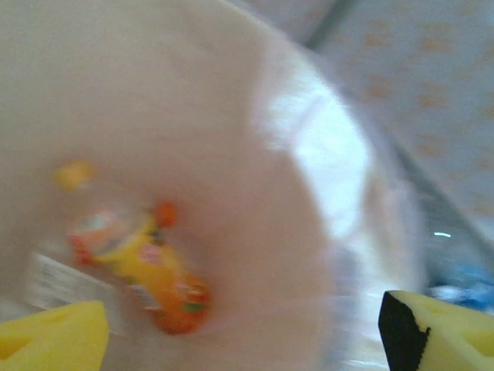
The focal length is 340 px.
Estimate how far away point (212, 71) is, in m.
0.21
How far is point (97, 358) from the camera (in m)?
0.09
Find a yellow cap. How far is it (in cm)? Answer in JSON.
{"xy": [76, 173], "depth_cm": 29.3}
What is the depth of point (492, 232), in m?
0.62
